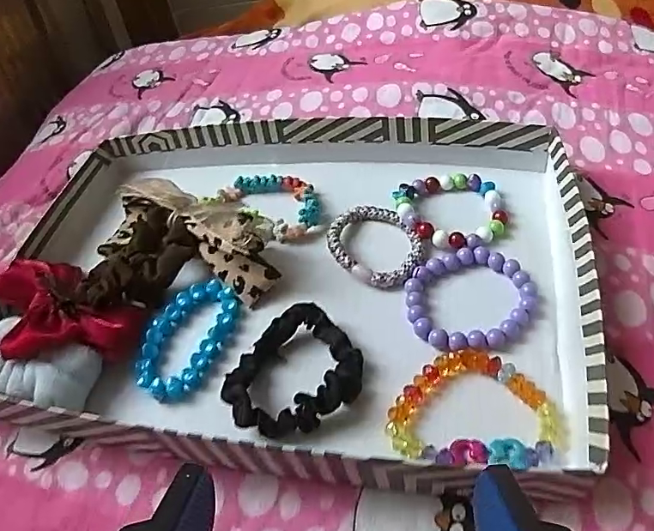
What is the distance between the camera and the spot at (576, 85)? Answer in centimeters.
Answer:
37.3 cm
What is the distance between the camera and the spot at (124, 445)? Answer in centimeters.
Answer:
22.2 cm
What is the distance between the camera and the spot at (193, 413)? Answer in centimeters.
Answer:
24.0 cm
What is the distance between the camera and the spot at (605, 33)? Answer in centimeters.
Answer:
39.2 cm
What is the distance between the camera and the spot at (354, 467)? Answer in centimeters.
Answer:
18.4 cm
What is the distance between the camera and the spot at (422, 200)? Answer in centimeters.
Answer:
32.2 cm
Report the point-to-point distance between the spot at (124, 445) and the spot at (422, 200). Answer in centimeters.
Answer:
21.9 cm
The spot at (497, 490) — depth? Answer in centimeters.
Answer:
10.0 cm
